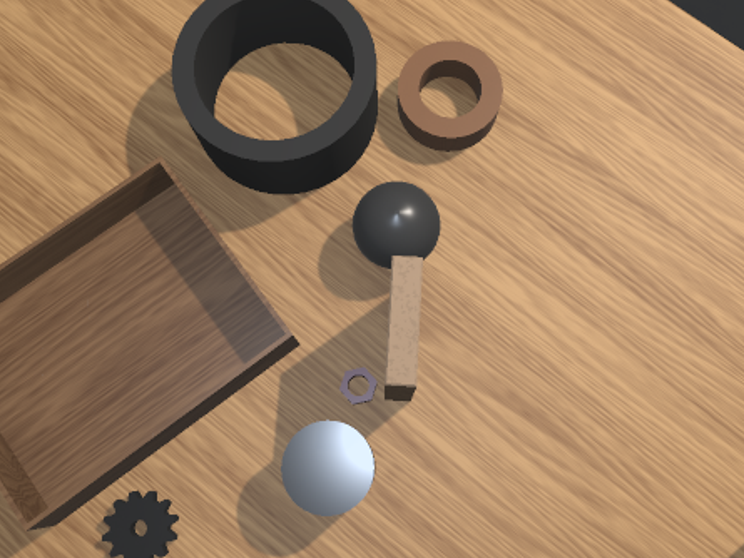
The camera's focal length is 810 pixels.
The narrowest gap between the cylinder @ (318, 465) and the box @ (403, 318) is 20 millimetres.
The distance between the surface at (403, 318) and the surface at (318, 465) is 81 millimetres.
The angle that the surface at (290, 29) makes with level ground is 90 degrees.
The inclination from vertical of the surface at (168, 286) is 90 degrees.
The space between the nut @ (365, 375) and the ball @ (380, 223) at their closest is 49 millimetres.
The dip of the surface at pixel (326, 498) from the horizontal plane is 0 degrees.
